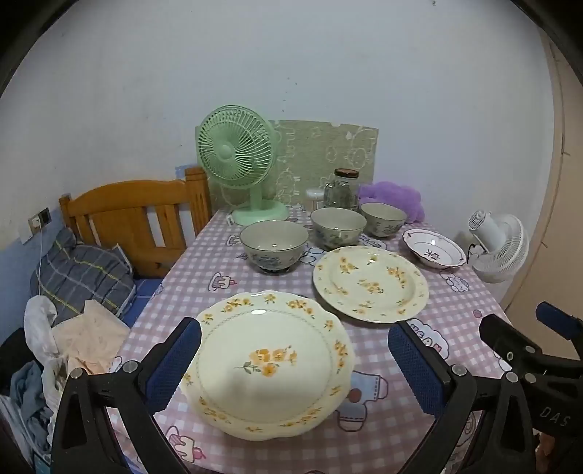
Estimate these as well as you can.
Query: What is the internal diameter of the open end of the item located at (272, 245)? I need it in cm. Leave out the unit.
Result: 11
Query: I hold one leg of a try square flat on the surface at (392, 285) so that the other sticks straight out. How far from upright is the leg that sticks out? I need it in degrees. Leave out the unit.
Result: 11
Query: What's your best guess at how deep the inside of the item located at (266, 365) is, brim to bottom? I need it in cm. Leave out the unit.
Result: 3
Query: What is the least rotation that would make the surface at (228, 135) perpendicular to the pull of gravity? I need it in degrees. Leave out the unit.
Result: 90
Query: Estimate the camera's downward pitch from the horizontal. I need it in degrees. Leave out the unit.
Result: 28
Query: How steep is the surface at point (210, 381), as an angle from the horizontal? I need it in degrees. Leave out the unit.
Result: 19
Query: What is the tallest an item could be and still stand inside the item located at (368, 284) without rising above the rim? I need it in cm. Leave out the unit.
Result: 3
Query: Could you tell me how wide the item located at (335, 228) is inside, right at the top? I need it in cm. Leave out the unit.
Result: 11
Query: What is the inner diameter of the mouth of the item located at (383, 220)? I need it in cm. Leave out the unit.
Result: 11
